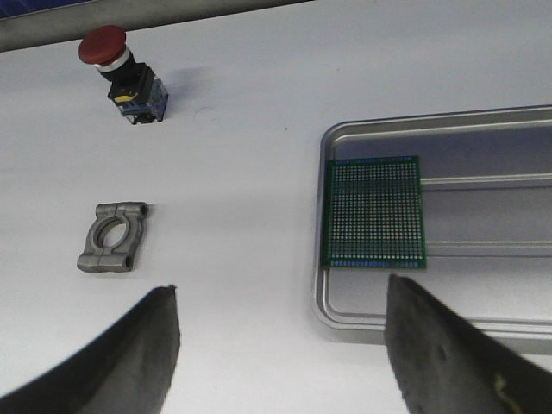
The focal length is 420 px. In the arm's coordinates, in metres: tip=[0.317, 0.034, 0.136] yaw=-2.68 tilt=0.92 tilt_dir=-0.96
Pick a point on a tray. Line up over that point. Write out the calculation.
Tray: at (486, 161)
Going straight down, the gripper lands at: (334, 385)
Gap right in the image ≈ 0.107 m
Gap up in the image ≈ 0.125 m
Image right, in the arm's axes = (cos(yaw), sin(yaw)) = (cos(-2.68), sin(-2.68)) = (-0.895, -0.445)
Image up, in the arm's axes = (-sin(yaw), cos(yaw)) = (0.445, -0.895)
Move = gap right × image right + gap up × image up = 0.107 × (-0.895, -0.445) + 0.125 × (0.445, -0.895) = (-0.040, -0.159) m
Target = tip + move = (0.317, 0.034) + (-0.040, -0.159) = (0.277, -0.125) m
Length of the move = √((-0.040)² + (-0.159)²) = 0.164 m
Lined up already (within 0.02 m)? 0.164 ≥ 0.02, so no
